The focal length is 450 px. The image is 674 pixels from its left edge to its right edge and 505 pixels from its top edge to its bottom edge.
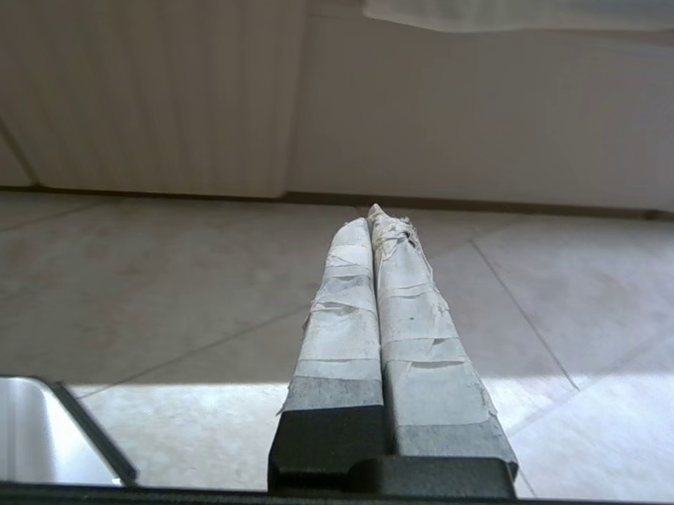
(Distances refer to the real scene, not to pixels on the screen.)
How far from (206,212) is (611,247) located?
84.9 cm

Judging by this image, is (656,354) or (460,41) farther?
(656,354)

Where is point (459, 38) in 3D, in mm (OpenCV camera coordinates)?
(158, -277, 583)

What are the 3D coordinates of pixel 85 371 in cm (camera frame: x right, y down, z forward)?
(-38.2, 18.0, 67.8)

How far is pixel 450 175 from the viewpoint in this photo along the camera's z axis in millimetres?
832

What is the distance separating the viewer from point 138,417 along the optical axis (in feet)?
2.16

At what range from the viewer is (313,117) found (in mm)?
683

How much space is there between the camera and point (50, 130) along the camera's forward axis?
651 millimetres

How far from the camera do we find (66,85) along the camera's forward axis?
1.916 ft

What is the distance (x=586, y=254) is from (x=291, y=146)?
660 millimetres

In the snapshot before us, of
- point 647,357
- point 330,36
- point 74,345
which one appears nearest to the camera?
point 330,36

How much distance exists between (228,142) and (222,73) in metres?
0.13

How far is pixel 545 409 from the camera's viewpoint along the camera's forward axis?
0.76 meters

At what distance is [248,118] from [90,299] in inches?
15.46

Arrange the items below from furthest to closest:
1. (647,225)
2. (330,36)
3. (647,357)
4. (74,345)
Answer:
(647,225) > (647,357) > (74,345) > (330,36)

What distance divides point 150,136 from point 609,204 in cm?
91.6

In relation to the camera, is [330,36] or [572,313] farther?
[572,313]

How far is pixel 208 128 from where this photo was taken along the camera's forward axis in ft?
2.20

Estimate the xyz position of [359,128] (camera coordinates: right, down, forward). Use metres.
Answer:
(0.035, -0.194, 0.710)

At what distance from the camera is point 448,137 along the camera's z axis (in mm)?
741

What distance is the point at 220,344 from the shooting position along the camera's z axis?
730 mm

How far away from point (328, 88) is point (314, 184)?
0.22m

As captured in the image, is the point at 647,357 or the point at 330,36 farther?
the point at 647,357
